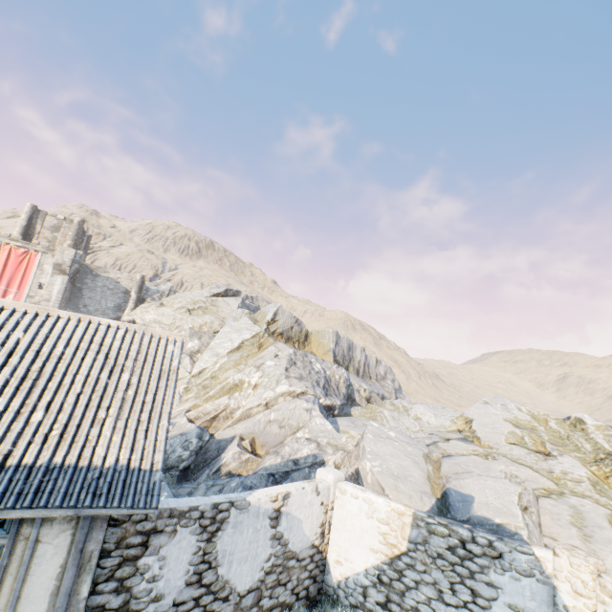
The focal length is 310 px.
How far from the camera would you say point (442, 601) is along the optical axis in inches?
292

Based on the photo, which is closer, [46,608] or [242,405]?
[46,608]

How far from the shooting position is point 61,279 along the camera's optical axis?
32.2 metres

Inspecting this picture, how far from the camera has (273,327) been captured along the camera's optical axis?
1196 inches

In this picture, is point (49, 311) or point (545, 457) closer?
point (49, 311)

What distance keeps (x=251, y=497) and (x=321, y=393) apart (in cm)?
1282

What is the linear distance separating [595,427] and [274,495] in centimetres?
1537

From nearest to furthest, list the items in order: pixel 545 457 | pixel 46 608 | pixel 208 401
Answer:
pixel 46 608, pixel 545 457, pixel 208 401

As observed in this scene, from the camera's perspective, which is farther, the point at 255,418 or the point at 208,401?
the point at 208,401

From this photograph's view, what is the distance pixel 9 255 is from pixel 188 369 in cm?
2200

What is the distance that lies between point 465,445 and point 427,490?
586 centimetres

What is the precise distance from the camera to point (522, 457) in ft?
42.1

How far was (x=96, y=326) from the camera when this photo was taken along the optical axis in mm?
6945

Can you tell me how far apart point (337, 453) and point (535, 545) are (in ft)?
23.1

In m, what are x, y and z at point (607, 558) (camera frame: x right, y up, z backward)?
(7.61, -6.38, -7.71)

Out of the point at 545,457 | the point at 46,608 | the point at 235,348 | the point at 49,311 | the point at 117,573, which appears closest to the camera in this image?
the point at 46,608

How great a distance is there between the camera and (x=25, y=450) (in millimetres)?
4875

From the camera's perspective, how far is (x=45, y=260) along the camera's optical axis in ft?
105

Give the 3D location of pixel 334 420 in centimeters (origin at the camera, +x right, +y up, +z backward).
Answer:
(180, -728, -1950)

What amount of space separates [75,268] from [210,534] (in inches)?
1415

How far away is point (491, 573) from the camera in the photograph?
7184 mm

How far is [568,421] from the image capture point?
15.3m

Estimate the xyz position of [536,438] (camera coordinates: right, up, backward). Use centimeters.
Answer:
(1057, -606, -1401)
